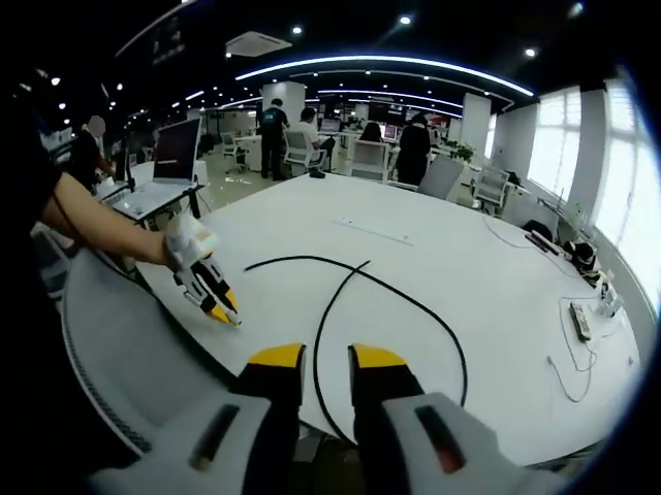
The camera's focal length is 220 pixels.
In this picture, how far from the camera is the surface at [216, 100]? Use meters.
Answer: Roughly 4.640 meters
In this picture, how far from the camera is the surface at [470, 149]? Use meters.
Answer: Roughly 2.585 meters
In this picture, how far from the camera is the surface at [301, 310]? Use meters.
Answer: Roughly 0.414 meters
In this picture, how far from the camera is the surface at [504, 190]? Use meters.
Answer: Roughly 2.167 meters
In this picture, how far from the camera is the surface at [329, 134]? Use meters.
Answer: Roughly 3.400 meters
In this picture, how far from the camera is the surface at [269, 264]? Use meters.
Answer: Roughly 0.530 meters
